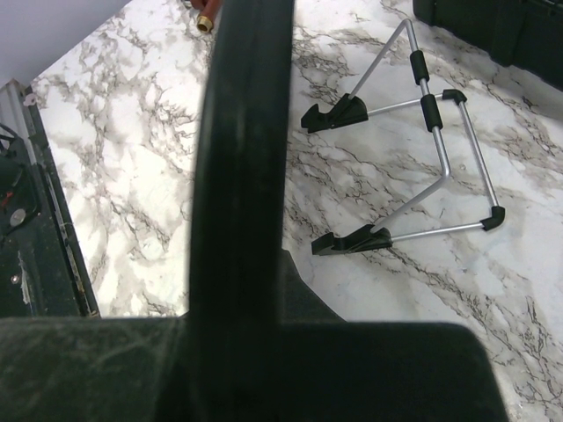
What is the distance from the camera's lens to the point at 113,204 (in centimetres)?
47.2

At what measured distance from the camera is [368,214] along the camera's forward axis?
34.5 cm

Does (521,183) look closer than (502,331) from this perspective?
No

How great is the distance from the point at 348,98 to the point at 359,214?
5.67 inches

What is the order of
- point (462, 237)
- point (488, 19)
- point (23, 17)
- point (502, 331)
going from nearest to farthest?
point (502, 331)
point (462, 237)
point (488, 19)
point (23, 17)

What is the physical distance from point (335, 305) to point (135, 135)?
0.388 m

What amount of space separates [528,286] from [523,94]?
0.192m

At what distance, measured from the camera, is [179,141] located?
0.476m

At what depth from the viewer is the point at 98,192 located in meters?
0.493

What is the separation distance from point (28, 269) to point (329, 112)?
18.06 inches

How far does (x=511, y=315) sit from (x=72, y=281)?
48.7cm

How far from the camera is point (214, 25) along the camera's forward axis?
553mm

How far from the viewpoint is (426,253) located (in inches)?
12.31

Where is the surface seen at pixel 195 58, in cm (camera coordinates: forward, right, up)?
(53.8, -13.8, 24.2)

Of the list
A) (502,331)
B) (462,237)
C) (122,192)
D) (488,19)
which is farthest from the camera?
(122,192)

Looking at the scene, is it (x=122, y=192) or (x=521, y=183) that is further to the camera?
(x=122, y=192)

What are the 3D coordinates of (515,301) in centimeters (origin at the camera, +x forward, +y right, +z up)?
(27.6, 18.7, -7.2)

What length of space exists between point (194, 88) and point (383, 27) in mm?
274

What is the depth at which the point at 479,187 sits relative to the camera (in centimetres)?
31.9

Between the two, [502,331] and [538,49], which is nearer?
[502,331]

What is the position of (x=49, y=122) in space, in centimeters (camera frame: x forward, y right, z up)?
(60.8, -41.7, 16.1)

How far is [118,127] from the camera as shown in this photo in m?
0.535

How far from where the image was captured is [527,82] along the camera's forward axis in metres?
0.343
